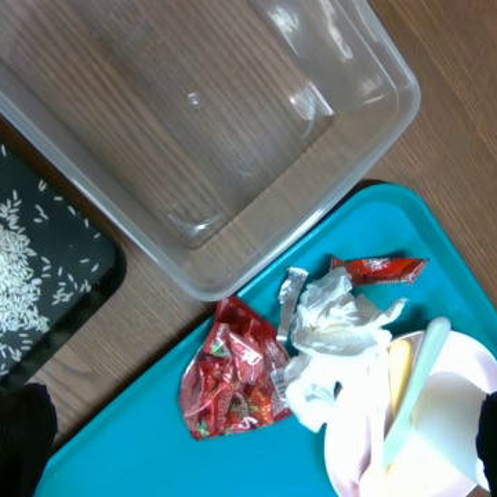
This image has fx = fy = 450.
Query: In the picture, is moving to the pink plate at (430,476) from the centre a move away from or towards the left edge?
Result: away from
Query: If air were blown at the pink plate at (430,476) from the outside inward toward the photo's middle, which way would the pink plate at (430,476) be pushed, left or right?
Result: left
